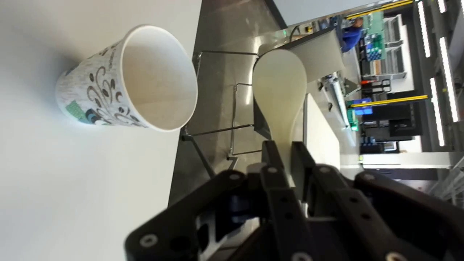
Operator: How broad is the paper cup located at column 98, row 86?
Robot: 3.1 inches
Operator: How long is it, the paper cup located at column 98, row 86?
Robot: 4.4 inches
Operator: So how far away from us is the whitish plastic spoon located at column 278, row 83 in this picture?
Robot: 7.2 inches
